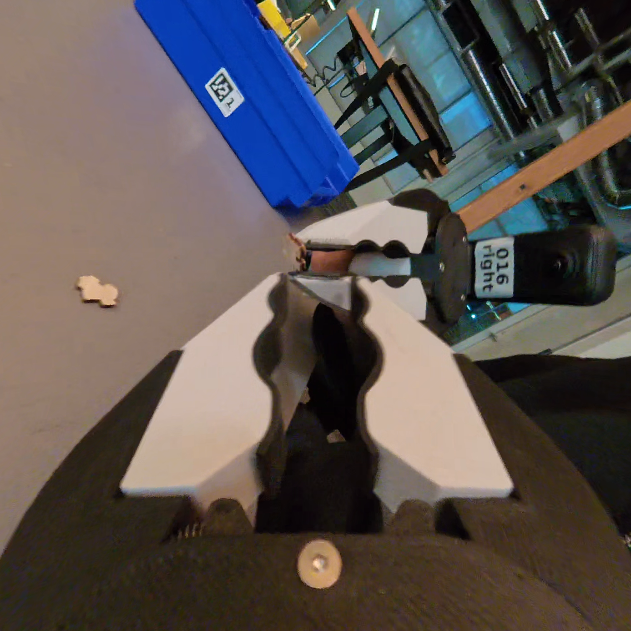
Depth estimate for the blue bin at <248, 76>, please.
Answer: 40.0 centimetres.
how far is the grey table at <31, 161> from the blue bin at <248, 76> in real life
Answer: 29.7 centimetres.
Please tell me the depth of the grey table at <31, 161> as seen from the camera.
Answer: 17.7 centimetres.
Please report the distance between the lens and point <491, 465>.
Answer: 6.7 centimetres.
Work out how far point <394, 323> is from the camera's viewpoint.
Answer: 10.5 centimetres.
